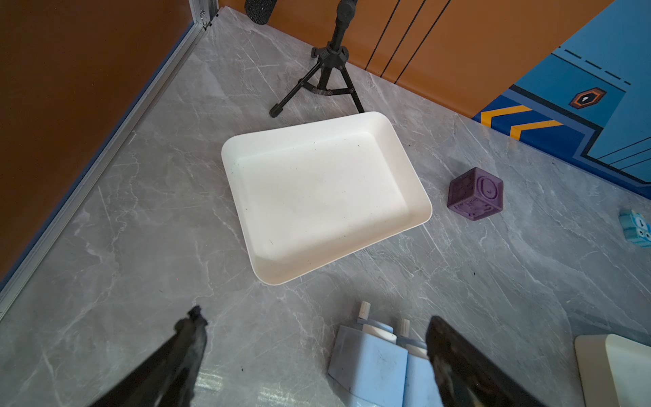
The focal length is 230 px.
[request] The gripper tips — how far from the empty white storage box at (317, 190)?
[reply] 263 mm
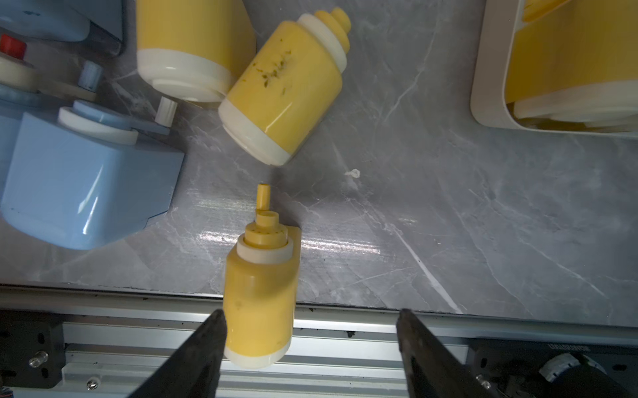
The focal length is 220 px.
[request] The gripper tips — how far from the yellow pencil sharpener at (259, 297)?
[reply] 43 mm
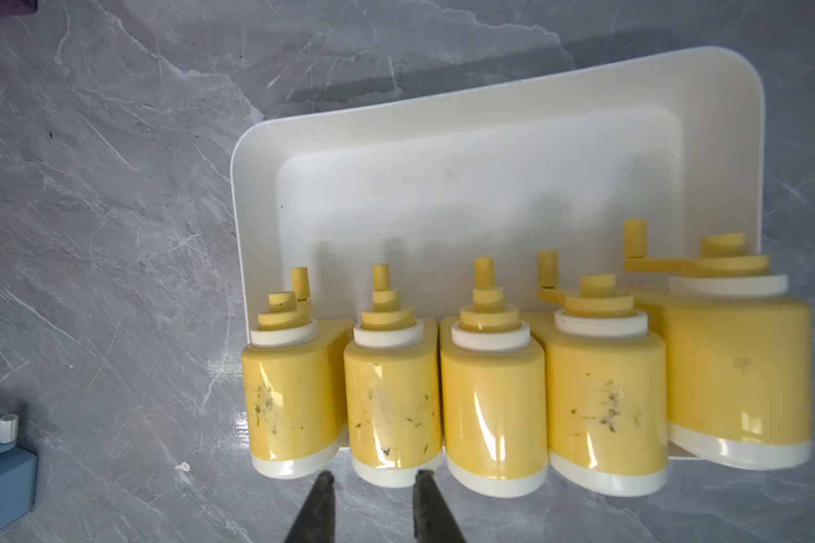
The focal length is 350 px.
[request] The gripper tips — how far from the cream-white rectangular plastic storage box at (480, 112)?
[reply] 190 mm
